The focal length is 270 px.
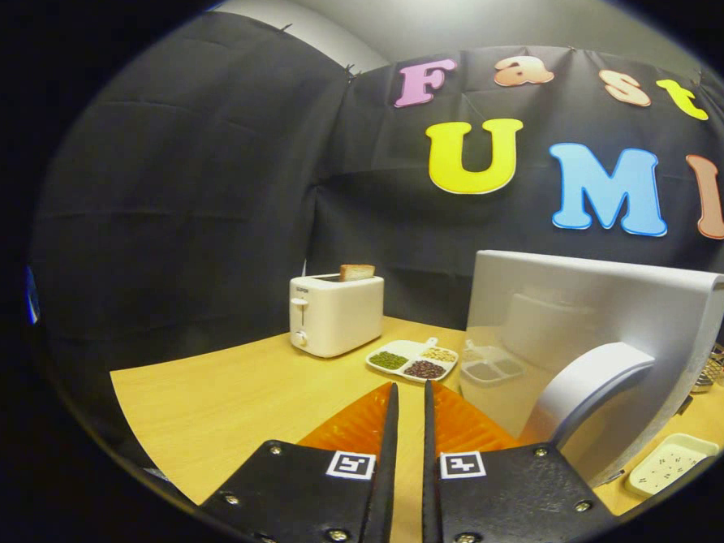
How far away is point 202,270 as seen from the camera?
0.76 meters

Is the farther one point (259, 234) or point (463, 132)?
point (259, 234)

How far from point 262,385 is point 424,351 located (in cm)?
33.1

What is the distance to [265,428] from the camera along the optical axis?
0.876 ft

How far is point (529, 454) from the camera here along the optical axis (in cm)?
5.2

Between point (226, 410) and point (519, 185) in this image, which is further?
point (519, 185)

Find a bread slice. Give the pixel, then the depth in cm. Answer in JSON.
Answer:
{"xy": [357, 272], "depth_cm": 59.1}

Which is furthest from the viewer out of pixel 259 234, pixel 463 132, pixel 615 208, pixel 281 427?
pixel 259 234

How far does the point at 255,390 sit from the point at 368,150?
0.94m

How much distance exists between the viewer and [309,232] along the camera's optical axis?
3.444 ft

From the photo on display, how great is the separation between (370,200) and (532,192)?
0.54 metres

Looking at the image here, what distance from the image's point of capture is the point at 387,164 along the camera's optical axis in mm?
871

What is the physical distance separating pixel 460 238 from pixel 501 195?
0.619 feet

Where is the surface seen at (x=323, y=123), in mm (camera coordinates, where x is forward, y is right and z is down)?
(991, -206, -733)

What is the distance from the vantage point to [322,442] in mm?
80

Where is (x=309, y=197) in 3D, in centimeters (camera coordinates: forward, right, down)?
(102.4, -22.0, -33.7)

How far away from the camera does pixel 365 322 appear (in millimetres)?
593

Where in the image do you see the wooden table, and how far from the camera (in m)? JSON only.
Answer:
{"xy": [215, 407], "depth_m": 0.292}

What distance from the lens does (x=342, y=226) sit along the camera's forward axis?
0.97 m

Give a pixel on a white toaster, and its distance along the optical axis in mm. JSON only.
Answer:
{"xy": [335, 312], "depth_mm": 514}

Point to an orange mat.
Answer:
[368, 427]
